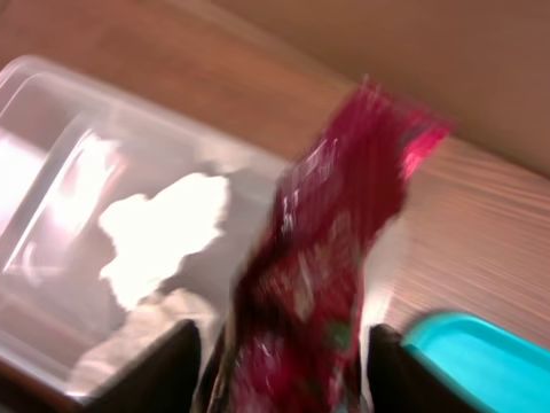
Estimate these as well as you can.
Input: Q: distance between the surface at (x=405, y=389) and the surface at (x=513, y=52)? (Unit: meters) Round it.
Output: Roughly 0.24 m in a straight line.
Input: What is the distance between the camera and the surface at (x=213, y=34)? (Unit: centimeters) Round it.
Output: The depth is 40 cm.
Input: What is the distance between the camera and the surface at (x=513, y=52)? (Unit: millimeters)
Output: Around 227 mm.
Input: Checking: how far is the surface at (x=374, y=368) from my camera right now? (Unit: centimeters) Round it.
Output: 8 cm from the camera.
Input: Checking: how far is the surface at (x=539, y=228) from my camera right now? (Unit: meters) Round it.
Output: Approximately 0.33 m.
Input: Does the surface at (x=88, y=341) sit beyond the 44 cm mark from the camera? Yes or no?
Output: No
